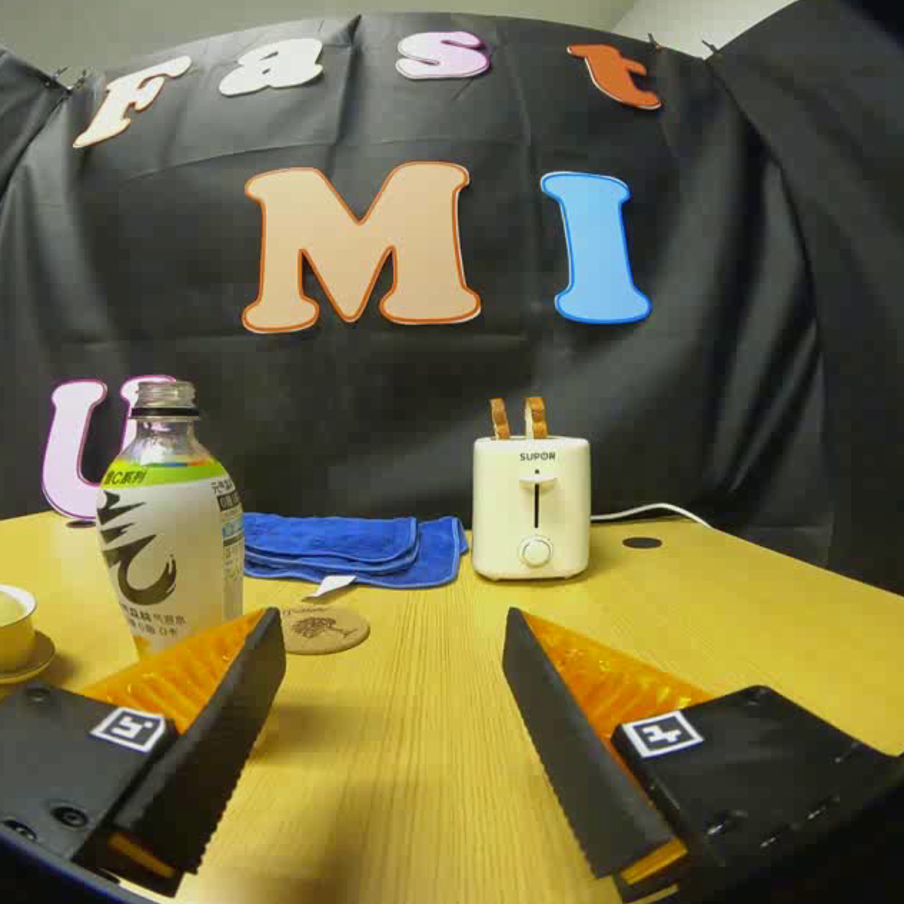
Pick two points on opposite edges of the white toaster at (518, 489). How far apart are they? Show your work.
Physical size ≈ 12.9 cm
Opposite edges: (472, 489), (591, 489)
Size in the image = 591 - 472 = 119 px
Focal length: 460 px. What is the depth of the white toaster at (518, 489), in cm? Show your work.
Depth = focal length × physical size / size in the image = 460 × 12.9 / 119 = 49.9 cm
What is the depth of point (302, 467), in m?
0.708
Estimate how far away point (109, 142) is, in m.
0.658
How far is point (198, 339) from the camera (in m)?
0.675
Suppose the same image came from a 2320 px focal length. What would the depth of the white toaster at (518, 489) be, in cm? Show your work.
Depth = focal length × physical size / size in the image = 2320 × 12.9 / 119 = 251.5 cm
